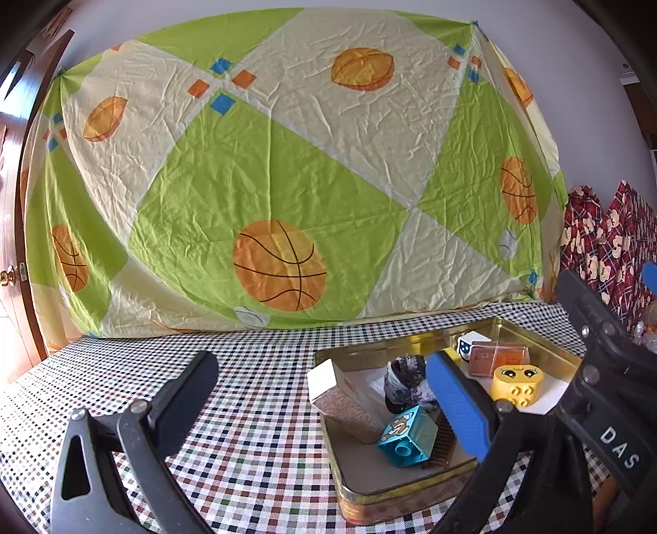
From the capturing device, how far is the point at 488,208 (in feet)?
1.39

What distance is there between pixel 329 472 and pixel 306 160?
421 millimetres

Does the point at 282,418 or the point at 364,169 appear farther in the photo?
the point at 364,169

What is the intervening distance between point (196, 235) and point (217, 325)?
0.18 metres

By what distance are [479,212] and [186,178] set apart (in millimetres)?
559

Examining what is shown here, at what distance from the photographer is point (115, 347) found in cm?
39.2

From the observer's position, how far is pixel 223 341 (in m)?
0.43

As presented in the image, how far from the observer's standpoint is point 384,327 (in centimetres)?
45.0

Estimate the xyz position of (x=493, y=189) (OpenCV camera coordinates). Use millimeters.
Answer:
(370, -194, 419)

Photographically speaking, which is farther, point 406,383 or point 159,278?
point 159,278

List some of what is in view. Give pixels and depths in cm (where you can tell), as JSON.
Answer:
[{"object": "wooden door", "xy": [12, 230]}, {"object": "checked tablecloth", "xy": [255, 411], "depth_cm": 25.1}, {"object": "yellow face brick", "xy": [516, 384], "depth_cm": 18.0}, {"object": "copper-pink box", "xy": [499, 357], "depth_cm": 23.4}, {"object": "sequinned black roll", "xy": [405, 380], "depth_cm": 20.2}, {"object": "gold metal tray", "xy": [394, 491], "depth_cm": 10.0}]

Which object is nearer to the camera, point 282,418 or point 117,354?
point 282,418

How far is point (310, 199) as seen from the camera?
15.61 inches

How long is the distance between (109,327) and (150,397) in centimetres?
28.5

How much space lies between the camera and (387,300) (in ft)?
1.47

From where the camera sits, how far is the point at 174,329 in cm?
45.0

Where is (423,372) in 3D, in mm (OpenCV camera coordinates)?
(97, 86, 211)

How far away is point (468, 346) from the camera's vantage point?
0.28 metres
